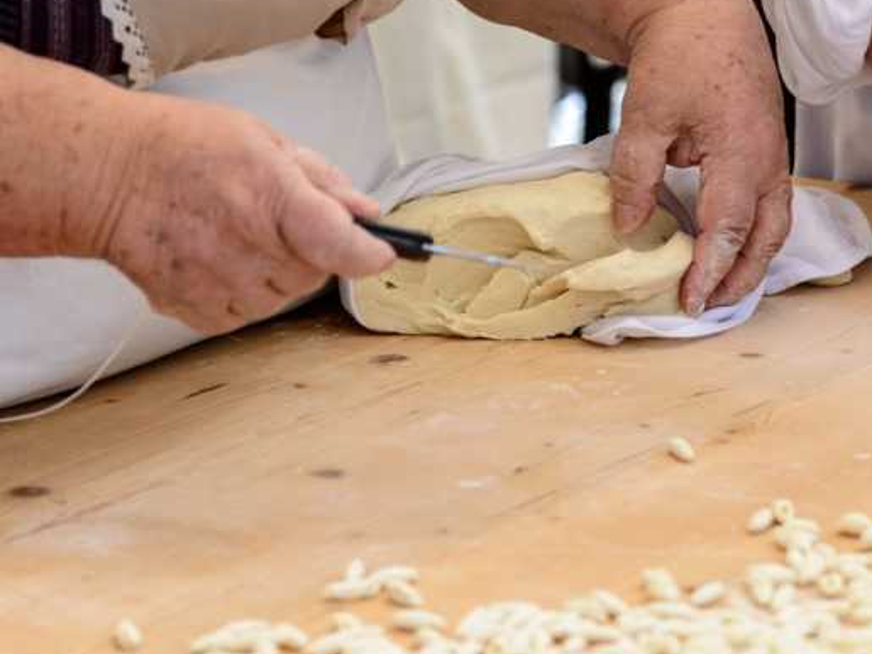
Query: Which is the more faraway one, the small paring knife or the white cloth near (796,265)?
A: the white cloth B: the small paring knife
Result: A: the white cloth
Query: So how far away from us is pixel (578,195) in this picture?
A: 6.2 feet B: 3.1 feet C: 12.4 feet
Result: A: 6.2 feet
Query: What's the depth of pixel (366,160) in this frame?
A: 13.9 feet B: 6.3 feet
Result: B: 6.3 feet
Query: Distance from camera: which is greater, pixel (789,461) or pixel (815,229)?
A: pixel (789,461) B: pixel (815,229)
Result: B: pixel (815,229)
Query: Say how far the small paring knife near (432,248) is from the white cloth near (796,265).
A: 2.4 feet B: 1.3 feet
Result: B: 1.3 feet
Query: How far apart are pixel (578,195) and pixel (789,461) in real space, point to point?
A: 0.9 feet B: 0.4 feet
Result: A: 0.9 feet
